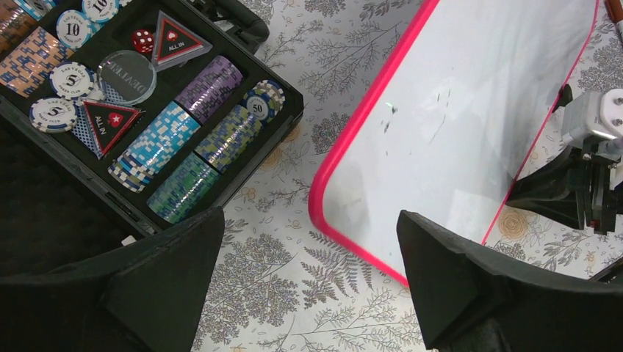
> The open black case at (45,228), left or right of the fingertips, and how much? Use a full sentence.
The side-to-side move that centers the gripper on the open black case at (45,228) is 24.9 cm to the left.
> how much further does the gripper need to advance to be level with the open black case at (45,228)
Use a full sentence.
The forward offset of the open black case at (45,228) from the gripper's fingertips along the approach axis is 7.1 cm.
